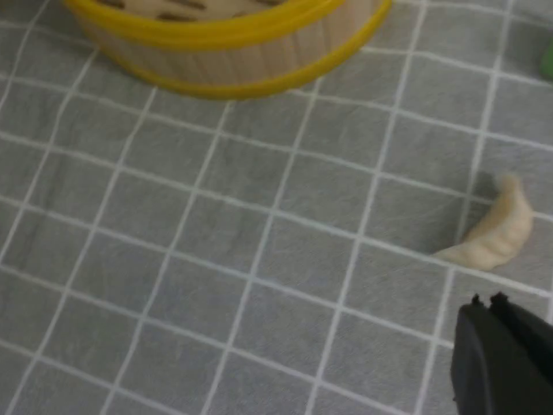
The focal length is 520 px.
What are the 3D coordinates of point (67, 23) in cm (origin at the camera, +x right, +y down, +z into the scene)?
(-14.0, -12.4, 35.8)

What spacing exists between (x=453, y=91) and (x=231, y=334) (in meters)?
0.186

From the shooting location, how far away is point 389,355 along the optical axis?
25.9cm

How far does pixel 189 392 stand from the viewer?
268mm

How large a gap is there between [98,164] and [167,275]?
0.279 feet

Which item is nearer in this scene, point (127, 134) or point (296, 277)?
point (296, 277)

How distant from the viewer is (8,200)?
321 mm

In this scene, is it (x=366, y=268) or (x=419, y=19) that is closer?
(x=366, y=268)

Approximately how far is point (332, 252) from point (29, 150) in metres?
0.200

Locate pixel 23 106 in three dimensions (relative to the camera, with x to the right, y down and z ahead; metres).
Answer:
(-0.163, -0.065, 0.341)

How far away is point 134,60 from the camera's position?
31.2 centimetres

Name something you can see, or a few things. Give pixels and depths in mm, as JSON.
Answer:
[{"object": "steamer", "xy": [226, 57], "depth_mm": 283}]

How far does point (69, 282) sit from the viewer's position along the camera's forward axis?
0.297 meters

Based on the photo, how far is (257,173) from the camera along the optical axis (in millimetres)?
303

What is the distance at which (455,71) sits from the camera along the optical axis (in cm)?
30.8

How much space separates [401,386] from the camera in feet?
0.829

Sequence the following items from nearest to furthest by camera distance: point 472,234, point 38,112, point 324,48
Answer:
point 472,234, point 324,48, point 38,112

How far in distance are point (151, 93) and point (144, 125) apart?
2.4 cm
